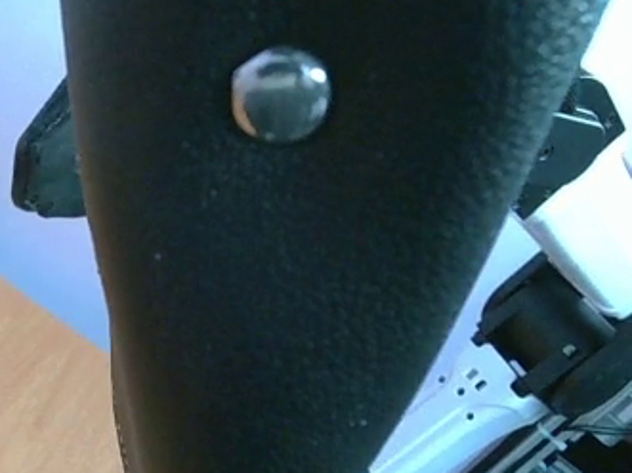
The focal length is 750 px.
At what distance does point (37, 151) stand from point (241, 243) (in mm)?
98

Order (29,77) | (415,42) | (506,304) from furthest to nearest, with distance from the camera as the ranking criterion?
1. (29,77)
2. (506,304)
3. (415,42)

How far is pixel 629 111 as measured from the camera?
29.98 inches

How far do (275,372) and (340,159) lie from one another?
1.7 centimetres

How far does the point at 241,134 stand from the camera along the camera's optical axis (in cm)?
5.1

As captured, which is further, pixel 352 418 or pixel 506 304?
pixel 506 304

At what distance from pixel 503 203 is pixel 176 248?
0.075 ft

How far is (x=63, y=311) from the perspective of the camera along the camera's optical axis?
0.850m

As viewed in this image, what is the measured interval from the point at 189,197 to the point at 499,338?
49.9 cm

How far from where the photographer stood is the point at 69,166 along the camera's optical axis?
14.5 centimetres

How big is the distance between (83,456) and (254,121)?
68.7 centimetres

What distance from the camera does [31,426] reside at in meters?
0.652

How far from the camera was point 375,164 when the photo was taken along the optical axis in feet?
0.160

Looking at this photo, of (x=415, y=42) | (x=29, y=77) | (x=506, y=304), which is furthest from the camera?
(x=29, y=77)

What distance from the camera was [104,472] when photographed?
2.196ft

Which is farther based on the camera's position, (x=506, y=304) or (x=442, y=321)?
(x=506, y=304)

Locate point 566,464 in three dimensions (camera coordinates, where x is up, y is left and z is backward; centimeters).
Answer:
(-44.1, -47.9, -146.4)

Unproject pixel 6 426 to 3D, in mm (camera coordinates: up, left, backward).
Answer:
(-169, 276, -630)

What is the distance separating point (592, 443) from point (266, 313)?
1583 millimetres

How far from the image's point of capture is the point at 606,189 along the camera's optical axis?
0.387 metres

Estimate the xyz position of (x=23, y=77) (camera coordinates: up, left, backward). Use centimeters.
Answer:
(16.8, 30.7, -77.1)

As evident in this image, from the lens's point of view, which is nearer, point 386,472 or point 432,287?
point 432,287

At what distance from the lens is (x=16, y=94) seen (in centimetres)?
77.6
